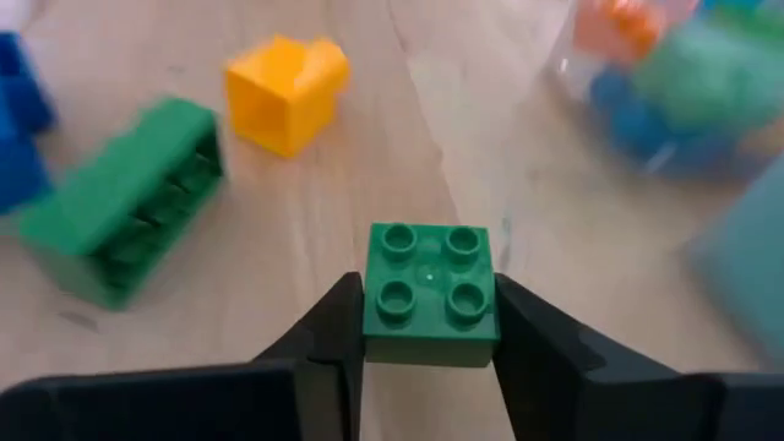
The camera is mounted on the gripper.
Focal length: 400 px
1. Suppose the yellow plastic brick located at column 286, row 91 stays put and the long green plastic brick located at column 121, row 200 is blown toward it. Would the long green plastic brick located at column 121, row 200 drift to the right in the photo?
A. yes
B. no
A.
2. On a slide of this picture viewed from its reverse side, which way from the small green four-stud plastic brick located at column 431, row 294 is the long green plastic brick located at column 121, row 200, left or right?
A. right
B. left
A.
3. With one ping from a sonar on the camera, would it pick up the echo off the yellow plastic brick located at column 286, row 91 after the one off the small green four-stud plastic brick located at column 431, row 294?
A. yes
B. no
A.
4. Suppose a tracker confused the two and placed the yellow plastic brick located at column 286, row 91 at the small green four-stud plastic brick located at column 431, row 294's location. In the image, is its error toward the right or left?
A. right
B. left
A.
